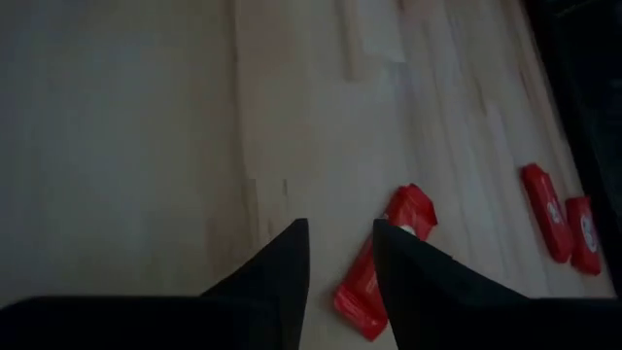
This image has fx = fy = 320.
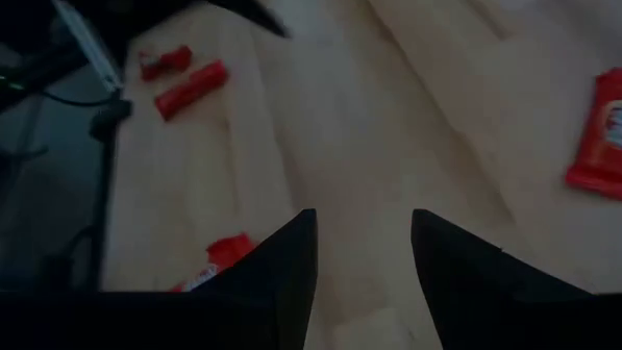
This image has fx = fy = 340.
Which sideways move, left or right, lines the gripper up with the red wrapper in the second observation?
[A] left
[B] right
B

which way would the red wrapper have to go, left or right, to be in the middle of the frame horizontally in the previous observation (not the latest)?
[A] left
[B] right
A

